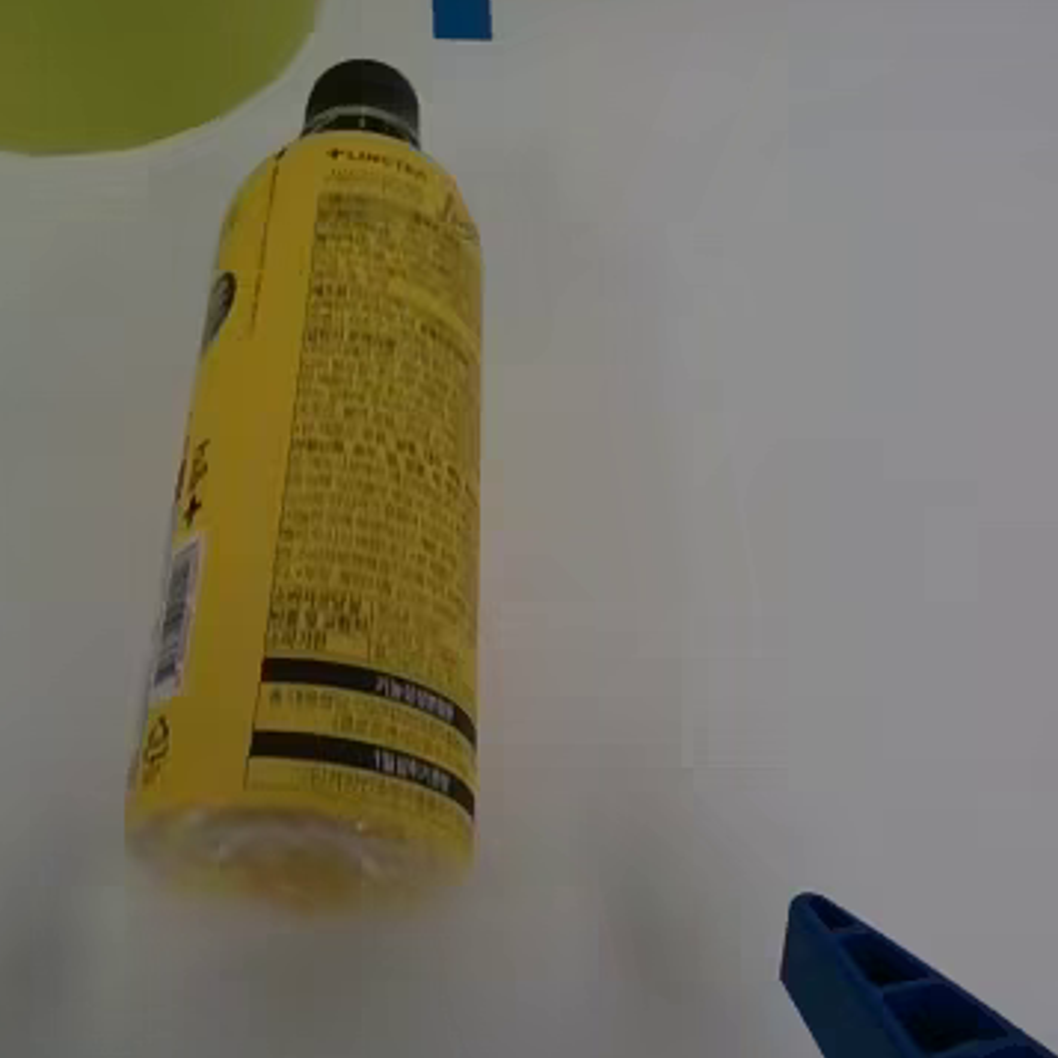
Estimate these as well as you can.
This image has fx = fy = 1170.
If the photo were flipped horizontally, which side would the bottle near (315, 644) be on, left or right? right
Calling sorted(objects, key=lambda o: o.y) on pixel coordinates with y pointing down, which is last, the bottle near (315, 644) or the cap near (374, 99)? the bottle
